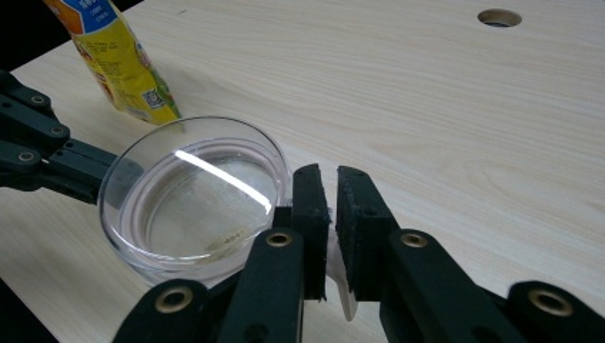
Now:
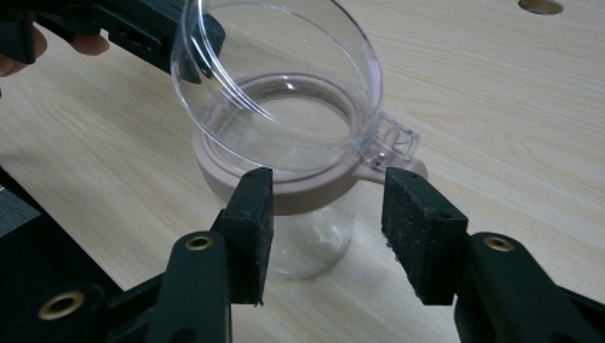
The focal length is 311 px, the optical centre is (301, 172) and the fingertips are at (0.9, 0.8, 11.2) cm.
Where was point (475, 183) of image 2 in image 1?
[435, 218]
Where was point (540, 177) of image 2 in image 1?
[499, 206]
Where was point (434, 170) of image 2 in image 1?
[394, 208]
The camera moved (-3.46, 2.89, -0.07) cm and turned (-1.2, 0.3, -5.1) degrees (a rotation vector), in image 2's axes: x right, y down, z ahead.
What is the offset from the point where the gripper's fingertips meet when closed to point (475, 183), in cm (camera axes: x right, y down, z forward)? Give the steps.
Match in image 1: (435, 218)
Lens distortion: small
With the camera's turn undone = (435, 218) rotated by (1.2, -0.3, 5.1) degrees = (428, 223)
Disparity in x = 428 - 475 = -47 px
Pixels from centre = 428 - 301 = 127 px
Depth = (focal length · move right - pixels from centre · move ahead) / disparity = (311 · (-3.46) - 127 · (-0.07)) / (-47) = (-1076.06 - (-8.89)) / (-47) = -1067.17 / (-47) = 22.7 cm
Right of the camera = (x - centre x) · depth / focal length = (475 - 301) · 22.7 / 311 = 12.7 cm
Down from the camera = (y - centre y) · depth / focal length = (183 - 172) · 22.7 / 311 = 0.8 cm
From the fingertips = (right, down, depth) - fingertips = (12.7, 0.8, 22.7) - (0.9, 0.8, 11.2) = (11.8, 0.0, 11.5) cm
Between the fingers? no
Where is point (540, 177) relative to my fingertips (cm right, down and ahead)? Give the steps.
Match in image 1: (499, 206)
Lens distortion: small
With the camera's turn undone = (499, 206) rotated by (1.2, -0.3, 5.1) degrees = (493, 217)
Disparity in x = 493 - 540 = -47 px
Pixels from centre = 493 - 301 = 192 px
Depth = (focal length · move right - pixels from centre · move ahead) / disparity = (311 · (-3.46) - 192 · (-0.07)) / (-47) = (-1076.06 - (-13.44)) / (-47) = -1062.62 / (-47) = 22.6 cm
Right of the camera ≈ 17.5 cm
Down from the camera ≈ 0.4 cm
From the fingertips = (right, down, depth) - fingertips = (17.5, 0.4, 22.6) - (0.9, 0.8, 11.2) = (16.6, -0.4, 11.4) cm
Between the fingers? no
